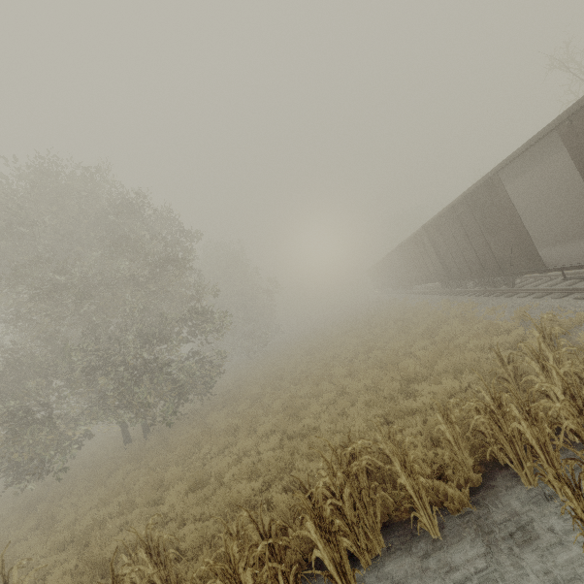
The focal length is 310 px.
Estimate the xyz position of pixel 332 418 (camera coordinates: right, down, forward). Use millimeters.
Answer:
(1215, 3827, 9454)

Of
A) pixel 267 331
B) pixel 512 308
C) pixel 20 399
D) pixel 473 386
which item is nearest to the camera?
pixel 473 386

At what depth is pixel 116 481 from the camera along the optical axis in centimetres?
1263

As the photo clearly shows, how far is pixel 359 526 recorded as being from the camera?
4774 millimetres

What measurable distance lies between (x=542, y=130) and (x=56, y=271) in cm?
1816

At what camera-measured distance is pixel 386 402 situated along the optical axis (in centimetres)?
916

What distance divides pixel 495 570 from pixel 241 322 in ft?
107

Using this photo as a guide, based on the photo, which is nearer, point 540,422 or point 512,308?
point 540,422

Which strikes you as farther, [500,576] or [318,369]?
[318,369]

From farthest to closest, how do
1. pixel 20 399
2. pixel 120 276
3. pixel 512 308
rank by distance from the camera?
pixel 120 276 > pixel 20 399 > pixel 512 308

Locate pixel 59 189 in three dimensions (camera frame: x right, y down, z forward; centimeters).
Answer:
(-1386, -609, 1821)

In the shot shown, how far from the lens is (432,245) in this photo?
1869cm

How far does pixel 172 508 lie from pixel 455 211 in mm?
14948

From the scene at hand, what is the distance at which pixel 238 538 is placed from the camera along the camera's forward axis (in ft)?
15.9

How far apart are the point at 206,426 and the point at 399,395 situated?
10152 mm

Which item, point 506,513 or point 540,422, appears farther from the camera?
point 506,513

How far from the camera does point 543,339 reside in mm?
6314

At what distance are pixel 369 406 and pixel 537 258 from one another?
7166 millimetres

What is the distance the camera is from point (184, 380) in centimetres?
1838

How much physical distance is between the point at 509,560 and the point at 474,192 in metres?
11.3

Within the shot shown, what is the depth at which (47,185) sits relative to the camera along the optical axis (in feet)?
58.0

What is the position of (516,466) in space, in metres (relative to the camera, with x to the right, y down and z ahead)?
(3.44, 2.67, 4.85)
